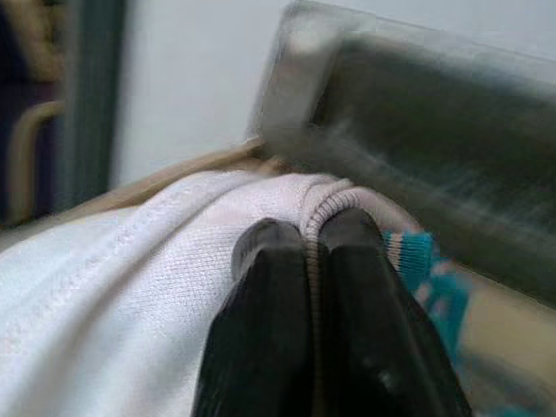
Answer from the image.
more distant: the spot at (x=238, y=293) or the spot at (x=154, y=222): The spot at (x=154, y=222)
more distant: the spot at (x=116, y=403) or the spot at (x=168, y=203): The spot at (x=168, y=203)
the spot at (x=194, y=331) depth estimate: 3.5 in
camera range to the spot at (x=143, y=281): 3.7 in
the spot at (x=93, y=298) range from camera: 3.6 in
